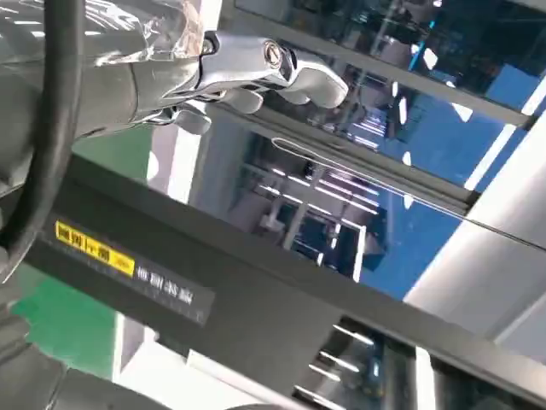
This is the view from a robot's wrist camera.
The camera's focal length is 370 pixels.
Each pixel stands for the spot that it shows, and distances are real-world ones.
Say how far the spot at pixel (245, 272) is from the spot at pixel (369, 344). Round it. Approximately 12 cm.
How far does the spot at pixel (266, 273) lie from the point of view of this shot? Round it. Approximately 32 cm.
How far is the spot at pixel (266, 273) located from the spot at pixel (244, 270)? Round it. Approximately 2 cm.
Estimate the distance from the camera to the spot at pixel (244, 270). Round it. Approximately 32 cm.
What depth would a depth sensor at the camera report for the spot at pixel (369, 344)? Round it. Approximately 31 cm.
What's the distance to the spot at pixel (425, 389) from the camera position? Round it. Approximately 31 cm.
